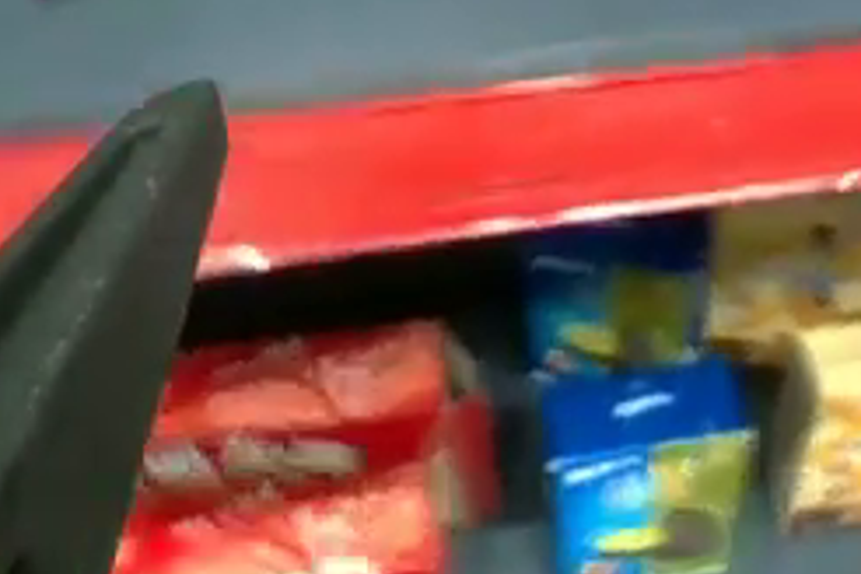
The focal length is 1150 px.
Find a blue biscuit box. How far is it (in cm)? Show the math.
Location: (649, 435)
Opposite edges: (550, 489), (752, 466)
Apparent span = √((752 − 550)² + (489 − 466)²) = 203 px
True span ≈ 10.4 cm
Distance = focal length × true span / apparent span = 1150 × 10.4 / 203 = 58.9 cm
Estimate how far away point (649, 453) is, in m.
0.56
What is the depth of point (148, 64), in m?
0.31
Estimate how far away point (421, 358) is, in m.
0.60
